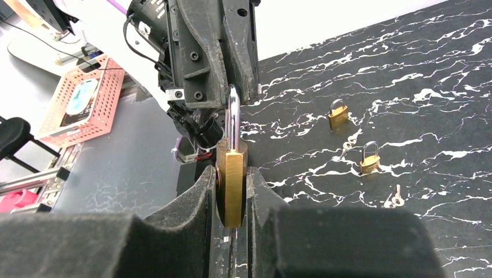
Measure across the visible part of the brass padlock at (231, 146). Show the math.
Real size ≈ 7.1 cm
Endpoints: (229, 227), (234, 87)
Apparent size = √((234 − 229)² + (227 − 87)²) = 140 px
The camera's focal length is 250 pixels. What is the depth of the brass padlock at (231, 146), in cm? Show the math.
Distance = focal length × real size ÷ apparent size = 250 × 7.1 ÷ 140 = 12.7 cm
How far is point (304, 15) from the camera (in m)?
0.63
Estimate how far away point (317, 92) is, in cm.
53.4
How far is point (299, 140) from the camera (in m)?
0.48
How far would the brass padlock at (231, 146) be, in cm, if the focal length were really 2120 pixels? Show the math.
Distance = focal length × real size ÷ apparent size = 2120 × 7.1 ÷ 140 = 107.5 cm
